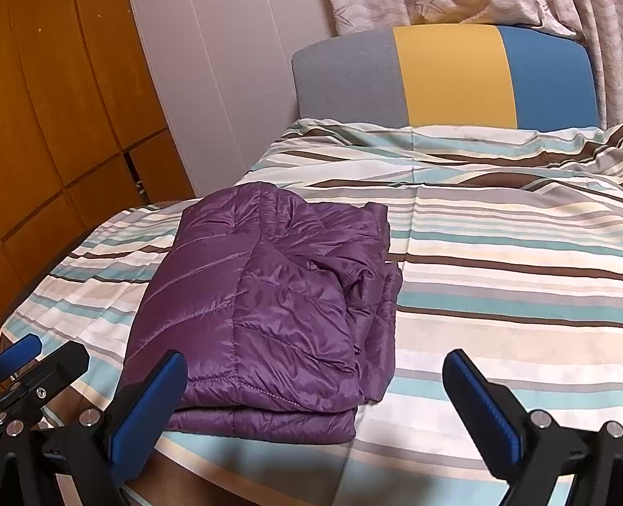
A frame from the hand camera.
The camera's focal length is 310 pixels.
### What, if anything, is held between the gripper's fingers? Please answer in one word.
Nothing

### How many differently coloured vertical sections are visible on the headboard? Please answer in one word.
Three

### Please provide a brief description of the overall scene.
A folded purple quilted item, which resembles a puffer jacket, lies on a bed covered with a striped bedcover. A padded headboard stands at the far end of the bed, with patterned curtain fabric above it. Brown wooden panels are visible on the left, and black and blue gripper parts appear along the lower edge.

### What's the depth of the bare bedcover at column 541, row 308 in this frame?
I'd say 0.256 meters.

### Range to the surface at column 363, row 379?
0.222 meters.

### i need the depth for the surface at column 306, row 13
Maybe 1.060 meters.

